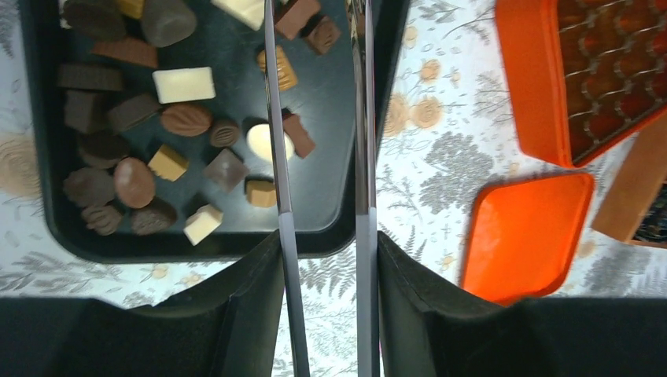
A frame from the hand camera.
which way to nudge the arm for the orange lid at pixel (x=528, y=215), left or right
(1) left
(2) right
(2)
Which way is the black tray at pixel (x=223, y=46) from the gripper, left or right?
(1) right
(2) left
(2)
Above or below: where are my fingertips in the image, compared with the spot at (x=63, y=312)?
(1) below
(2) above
(2)
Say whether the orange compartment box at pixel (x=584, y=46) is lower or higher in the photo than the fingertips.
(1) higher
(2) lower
(1)
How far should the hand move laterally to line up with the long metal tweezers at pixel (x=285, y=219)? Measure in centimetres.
left: 1.6 centimetres
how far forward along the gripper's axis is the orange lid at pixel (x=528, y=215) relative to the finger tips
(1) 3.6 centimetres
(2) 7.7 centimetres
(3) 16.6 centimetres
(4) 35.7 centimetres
(3)
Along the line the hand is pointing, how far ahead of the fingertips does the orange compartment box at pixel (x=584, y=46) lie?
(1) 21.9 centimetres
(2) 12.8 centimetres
(1)
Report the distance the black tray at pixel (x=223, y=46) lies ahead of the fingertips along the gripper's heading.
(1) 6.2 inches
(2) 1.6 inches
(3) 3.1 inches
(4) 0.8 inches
(1)
